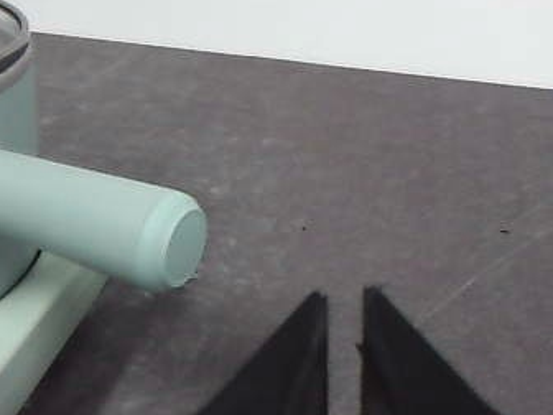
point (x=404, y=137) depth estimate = 587mm
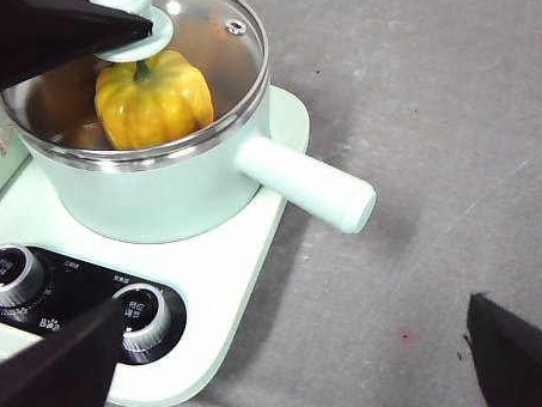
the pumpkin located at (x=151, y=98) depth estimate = 363mm
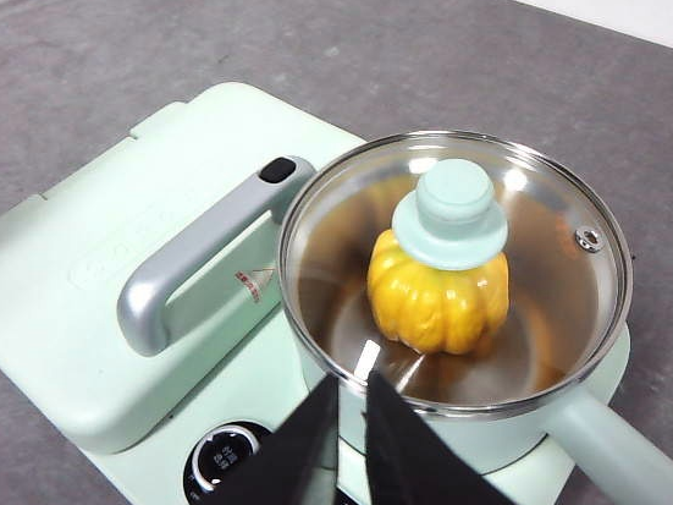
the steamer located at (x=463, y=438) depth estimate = 229mm
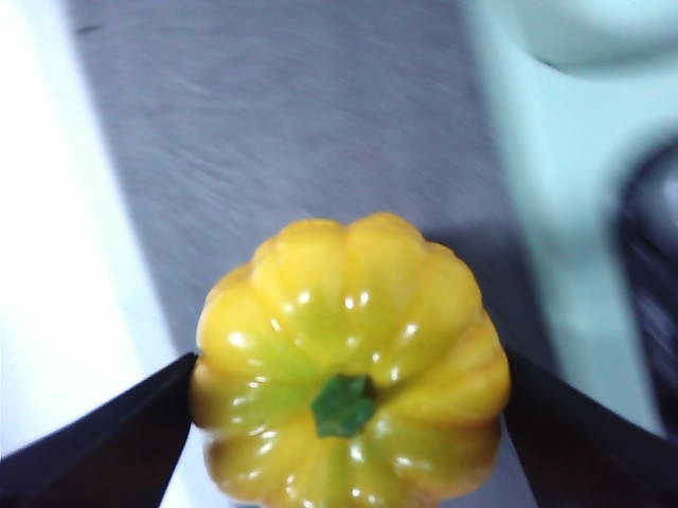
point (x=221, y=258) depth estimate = 202mm
